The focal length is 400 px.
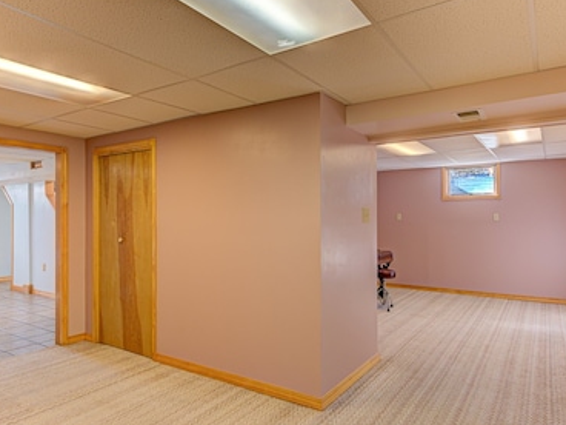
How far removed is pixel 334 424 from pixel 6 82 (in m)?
3.10

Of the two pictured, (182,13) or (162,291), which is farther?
(162,291)

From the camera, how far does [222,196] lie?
3.30 meters

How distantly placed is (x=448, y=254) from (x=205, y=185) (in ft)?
16.7

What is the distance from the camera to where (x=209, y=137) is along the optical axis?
3.38 m

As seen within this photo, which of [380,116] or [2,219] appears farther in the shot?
[2,219]

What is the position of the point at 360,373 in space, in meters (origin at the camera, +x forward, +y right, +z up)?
(3.29, 0.65, -1.35)

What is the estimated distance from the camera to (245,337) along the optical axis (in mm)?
3140

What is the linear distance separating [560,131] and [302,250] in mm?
3022

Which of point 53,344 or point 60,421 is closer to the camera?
point 60,421

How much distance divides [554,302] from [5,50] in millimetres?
7095

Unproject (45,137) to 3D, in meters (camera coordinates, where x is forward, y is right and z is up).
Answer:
(4.04, -2.41, 0.75)

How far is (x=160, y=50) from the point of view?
207cm

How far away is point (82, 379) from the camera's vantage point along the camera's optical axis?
3.29 meters

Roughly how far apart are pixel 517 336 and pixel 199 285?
3.56m

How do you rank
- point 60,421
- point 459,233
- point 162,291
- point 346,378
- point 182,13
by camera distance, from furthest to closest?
point 459,233 → point 162,291 → point 346,378 → point 60,421 → point 182,13

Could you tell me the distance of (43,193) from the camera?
711 centimetres

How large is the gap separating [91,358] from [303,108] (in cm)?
307

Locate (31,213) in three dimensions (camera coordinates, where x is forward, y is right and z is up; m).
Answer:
(7.35, -4.64, -0.02)

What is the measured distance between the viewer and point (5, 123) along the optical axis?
3.69 metres

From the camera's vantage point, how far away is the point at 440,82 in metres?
2.60

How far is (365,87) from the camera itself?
2.70 metres

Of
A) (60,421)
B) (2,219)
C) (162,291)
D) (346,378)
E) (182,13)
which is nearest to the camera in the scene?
(182,13)
